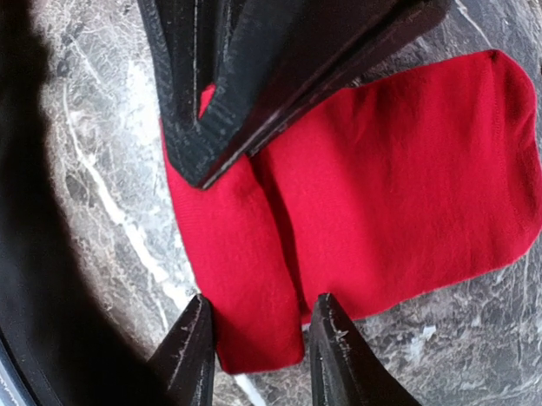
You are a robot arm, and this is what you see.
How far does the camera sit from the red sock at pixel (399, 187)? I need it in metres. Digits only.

0.095

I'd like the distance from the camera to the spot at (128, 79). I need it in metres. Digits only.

0.100

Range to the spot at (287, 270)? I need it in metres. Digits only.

0.089

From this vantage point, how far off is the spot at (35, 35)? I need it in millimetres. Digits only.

100

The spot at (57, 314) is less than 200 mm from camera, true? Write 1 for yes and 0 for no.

1

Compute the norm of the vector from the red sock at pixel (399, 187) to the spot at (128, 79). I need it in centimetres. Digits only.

10.9

